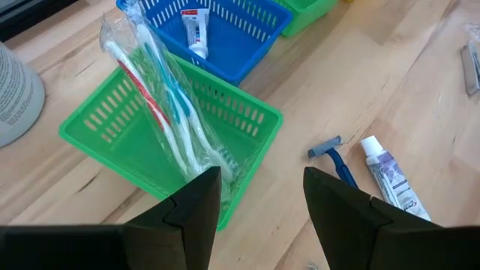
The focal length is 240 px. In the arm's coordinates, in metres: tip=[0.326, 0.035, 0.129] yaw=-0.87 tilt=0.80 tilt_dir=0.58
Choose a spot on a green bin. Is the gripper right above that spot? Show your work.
Green bin: pixel (107, 128)
Where the gripper would land: (235, 218)
Error right in the image ≈ -0.124 m
Error up in the image ≈ 0.076 m
Image right, in the arm's axes = (cos(yaw), sin(yaw)) = (cos(-0.87), sin(-0.87)) = (0.645, -0.764)
Image up, in the arm's axes = (-sin(yaw), cos(yaw)) = (0.764, 0.645)
Move = error right * image right + error up * image up = -0.124 * (0.645, -0.764) + 0.076 * (0.764, 0.645) = (-0.022, 0.144) m
Target = tip + move = (0.326, 0.035) + (-0.022, 0.144) = (0.304, 0.179) m
Distance to move = sqrt((-0.022)^2 + 0.144^2) = 0.146 m
Lined up (within 0.02 m)? 0.146 >= 0.02, so no
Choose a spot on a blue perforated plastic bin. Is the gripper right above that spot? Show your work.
Blue perforated plastic bin: pixel (249, 22)
Where the gripper would land: (235, 218)
Error right in the image ≈ 0.010 m
Error up in the image ≈ 0.224 m
Image right, in the arm's axes = (cos(yaw), sin(yaw)) = (cos(-0.87), sin(-0.87)) = (0.645, -0.764)
Image up, in the arm's axes = (-sin(yaw), cos(yaw)) = (0.764, 0.645)
Move = error right * image right + error up * image up = 0.010 * (0.645, -0.764) + 0.224 * (0.764, 0.645) = (0.178, 0.137) m
Target = tip + move = (0.326, 0.035) + (0.178, 0.137) = (0.504, 0.172) m
Distance to move = sqrt(0.178^2 + 0.137^2) = 0.225 m
Lined up (within 0.02 m)? 0.225 >= 0.02, so no
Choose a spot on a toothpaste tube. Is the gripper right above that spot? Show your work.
Toothpaste tube: pixel (399, 194)
Where the gripper would land: (235, 218)
Error right in the image ≈ 0.164 m
Error up in the image ≈ 0.024 m
Image right, in the arm's axes = (cos(yaw), sin(yaw)) = (cos(-0.87), sin(-0.87)) = (0.645, -0.764)
Image up, in the arm's axes = (-sin(yaw), cos(yaw)) = (0.764, 0.645)
Move = error right * image right + error up * image up = 0.164 * (0.645, -0.764) + 0.024 * (0.764, 0.645) = (0.124, -0.110) m
Target = tip + move = (0.326, 0.035) + (0.124, -0.110) = (0.450, -0.075) m
Distance to move = sqrt(0.124^2 + (-0.110)^2) = 0.166 m
Lined up (within 0.02 m)? 0.166 >= 0.02, so no
